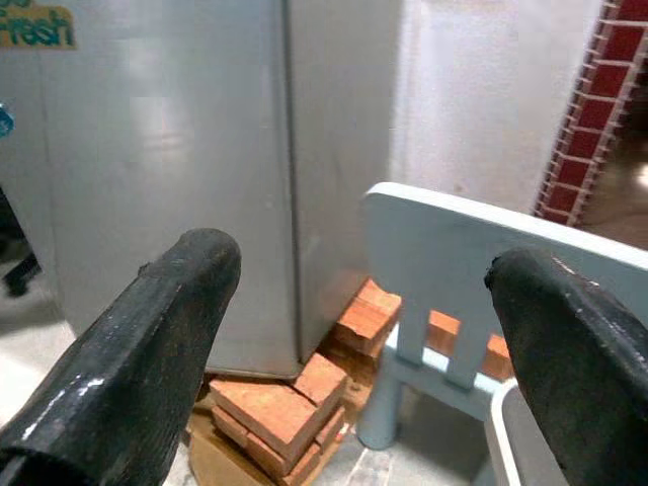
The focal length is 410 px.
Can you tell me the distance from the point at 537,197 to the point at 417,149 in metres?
0.240

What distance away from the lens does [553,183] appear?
692 millimetres

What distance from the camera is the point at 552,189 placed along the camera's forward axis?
0.697 meters

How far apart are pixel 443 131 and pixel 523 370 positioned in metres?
0.755

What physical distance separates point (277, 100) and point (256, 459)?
2.127 ft

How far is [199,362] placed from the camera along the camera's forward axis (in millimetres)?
82

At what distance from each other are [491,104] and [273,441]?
27.38 inches

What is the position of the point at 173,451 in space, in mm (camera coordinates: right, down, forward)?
(-27, 39, 74)

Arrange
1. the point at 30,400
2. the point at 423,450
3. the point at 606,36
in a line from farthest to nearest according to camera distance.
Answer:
the point at 423,450 > the point at 606,36 > the point at 30,400

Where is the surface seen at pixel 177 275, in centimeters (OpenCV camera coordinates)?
(-2.6, 0.7, 7.4)

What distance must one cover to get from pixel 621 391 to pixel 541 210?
74.7 cm

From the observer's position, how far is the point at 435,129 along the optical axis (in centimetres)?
78.7

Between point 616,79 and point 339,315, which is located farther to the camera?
point 339,315

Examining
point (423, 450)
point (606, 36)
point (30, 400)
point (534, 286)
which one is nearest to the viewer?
point (30, 400)

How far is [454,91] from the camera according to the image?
739mm

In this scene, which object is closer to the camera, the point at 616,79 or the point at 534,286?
the point at 534,286

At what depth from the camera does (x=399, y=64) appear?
30.14 inches

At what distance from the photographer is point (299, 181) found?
1.669 ft

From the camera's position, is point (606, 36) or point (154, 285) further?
point (606, 36)

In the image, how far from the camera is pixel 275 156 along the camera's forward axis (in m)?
0.466

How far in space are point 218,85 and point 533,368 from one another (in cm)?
42.1

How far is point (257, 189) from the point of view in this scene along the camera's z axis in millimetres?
488

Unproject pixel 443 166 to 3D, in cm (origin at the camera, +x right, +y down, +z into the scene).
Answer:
(23.8, -14.2, 81.1)
